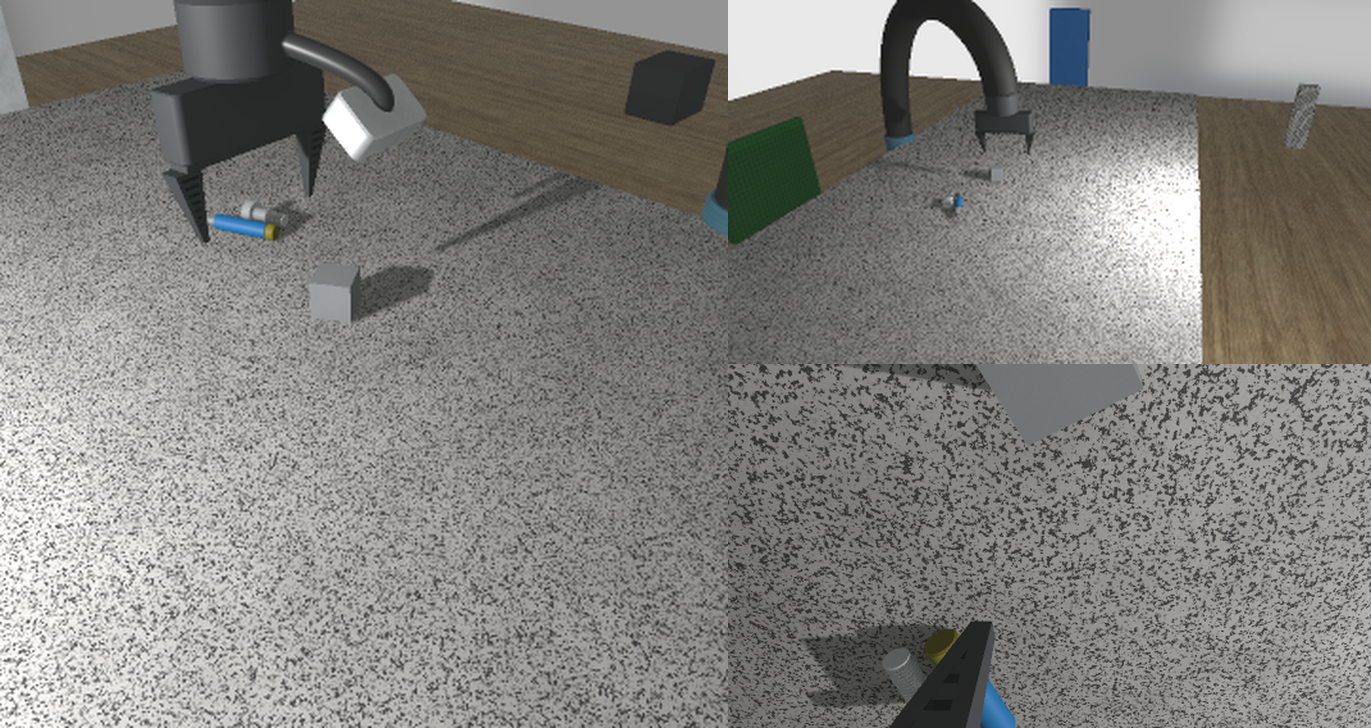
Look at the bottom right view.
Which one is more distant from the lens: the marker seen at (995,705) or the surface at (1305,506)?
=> The marker seen at (995,705).
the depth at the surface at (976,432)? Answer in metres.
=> Depth: 0.167 m.
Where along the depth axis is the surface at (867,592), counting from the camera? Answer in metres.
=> 0.211 m.
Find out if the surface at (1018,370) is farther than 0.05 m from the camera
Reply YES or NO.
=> YES.
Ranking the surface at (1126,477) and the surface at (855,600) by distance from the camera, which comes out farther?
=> The surface at (855,600) is the farther one.
